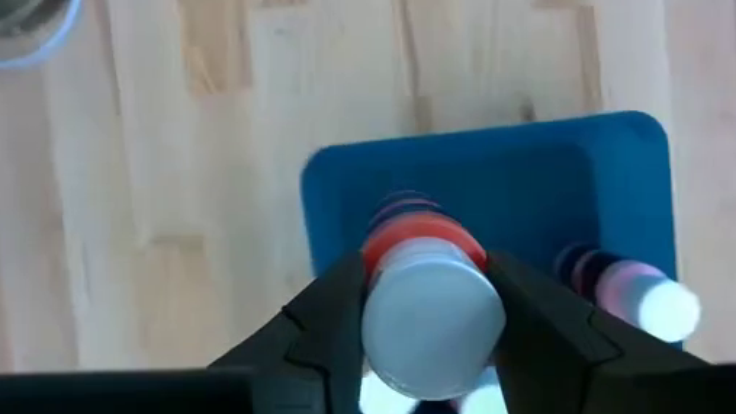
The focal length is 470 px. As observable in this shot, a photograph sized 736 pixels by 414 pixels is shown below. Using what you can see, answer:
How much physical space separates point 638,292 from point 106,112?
0.32 m

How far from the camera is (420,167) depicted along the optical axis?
29.8 centimetres

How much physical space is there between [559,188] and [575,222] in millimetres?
25

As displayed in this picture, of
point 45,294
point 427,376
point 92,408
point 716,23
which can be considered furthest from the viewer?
point 45,294

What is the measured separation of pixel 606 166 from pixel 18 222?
37.7 cm

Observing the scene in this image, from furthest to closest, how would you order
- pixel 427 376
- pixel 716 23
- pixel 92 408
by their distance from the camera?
1. pixel 716 23
2. pixel 427 376
3. pixel 92 408

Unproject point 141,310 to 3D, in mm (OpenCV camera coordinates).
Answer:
(-147, 67, 314)

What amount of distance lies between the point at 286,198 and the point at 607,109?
0.697ft

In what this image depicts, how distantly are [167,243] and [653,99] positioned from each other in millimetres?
325

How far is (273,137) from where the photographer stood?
303 mm

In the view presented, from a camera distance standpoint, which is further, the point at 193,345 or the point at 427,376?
the point at 193,345

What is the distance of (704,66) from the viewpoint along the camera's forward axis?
0.29m

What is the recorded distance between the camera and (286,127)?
0.991 ft

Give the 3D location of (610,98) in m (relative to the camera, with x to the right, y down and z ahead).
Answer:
(0.155, -0.069, 0.291)

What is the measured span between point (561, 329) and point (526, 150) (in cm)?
24.1

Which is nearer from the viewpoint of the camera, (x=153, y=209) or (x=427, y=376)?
(x=427, y=376)

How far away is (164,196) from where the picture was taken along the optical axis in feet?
1.01

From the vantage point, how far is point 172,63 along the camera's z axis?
303 millimetres

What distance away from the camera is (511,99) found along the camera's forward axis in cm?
29.4

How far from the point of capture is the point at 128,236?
1.022ft

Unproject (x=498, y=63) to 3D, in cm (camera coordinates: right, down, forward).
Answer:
(8.3, -9.1, 29.2)

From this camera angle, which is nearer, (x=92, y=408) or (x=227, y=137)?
(x=92, y=408)

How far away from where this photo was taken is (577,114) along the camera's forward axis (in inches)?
11.53
